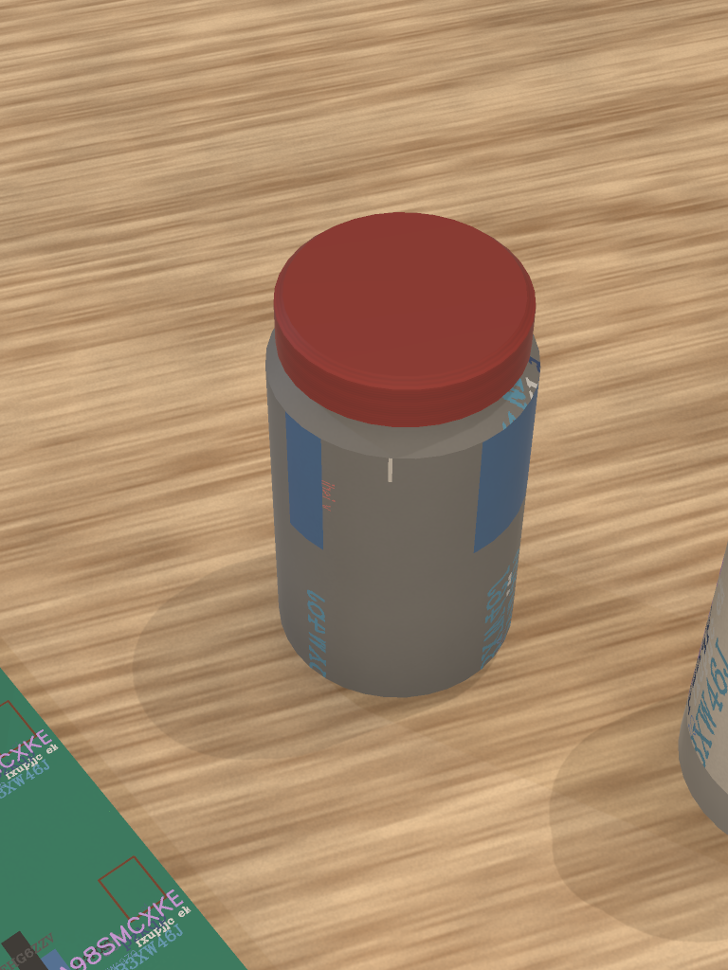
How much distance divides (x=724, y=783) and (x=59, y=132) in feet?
1.09

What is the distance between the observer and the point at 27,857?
377 mm

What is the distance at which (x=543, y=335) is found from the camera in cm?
51.6

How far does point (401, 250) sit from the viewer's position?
1.208 ft

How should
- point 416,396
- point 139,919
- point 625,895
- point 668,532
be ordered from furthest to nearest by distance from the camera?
point 668,532, point 625,895, point 139,919, point 416,396

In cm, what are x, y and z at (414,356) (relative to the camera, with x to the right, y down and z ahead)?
(1.0, -2.6, 34.6)

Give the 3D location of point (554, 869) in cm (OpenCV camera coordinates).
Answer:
(4.5, 9.0, 39.5)

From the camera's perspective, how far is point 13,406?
0.49 meters

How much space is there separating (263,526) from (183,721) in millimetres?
67

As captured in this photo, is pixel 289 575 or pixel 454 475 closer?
pixel 454 475

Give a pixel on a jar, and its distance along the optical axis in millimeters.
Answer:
(400,449), 354 millimeters

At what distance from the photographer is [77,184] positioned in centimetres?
56.4

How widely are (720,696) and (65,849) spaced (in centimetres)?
15.1

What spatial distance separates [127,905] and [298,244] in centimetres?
24.6

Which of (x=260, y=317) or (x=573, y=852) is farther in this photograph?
(x=260, y=317)

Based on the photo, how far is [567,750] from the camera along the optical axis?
417mm

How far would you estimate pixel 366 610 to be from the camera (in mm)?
395

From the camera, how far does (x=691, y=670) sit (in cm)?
43.3
